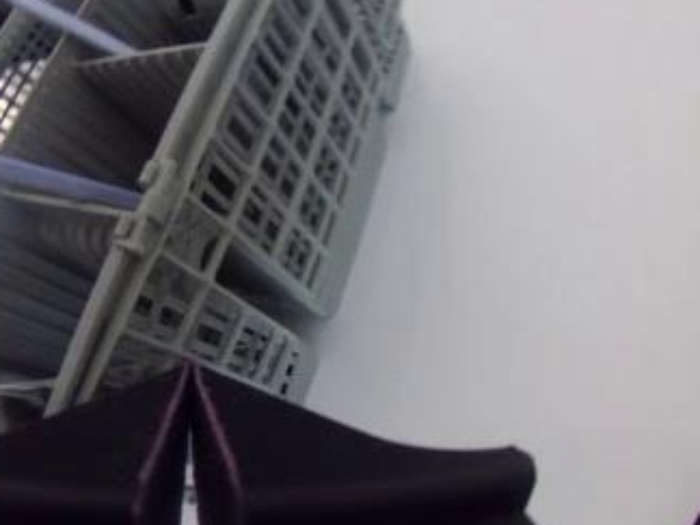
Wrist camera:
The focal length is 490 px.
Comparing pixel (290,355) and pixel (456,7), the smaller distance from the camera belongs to pixel (290,355).
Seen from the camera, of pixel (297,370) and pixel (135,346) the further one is pixel (297,370).
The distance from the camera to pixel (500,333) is 17.6 centimeters.
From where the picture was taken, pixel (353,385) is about 18.5 centimeters away.
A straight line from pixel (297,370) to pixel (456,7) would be 20.0 centimeters long.
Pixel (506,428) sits 16.3 centimeters from the camera.
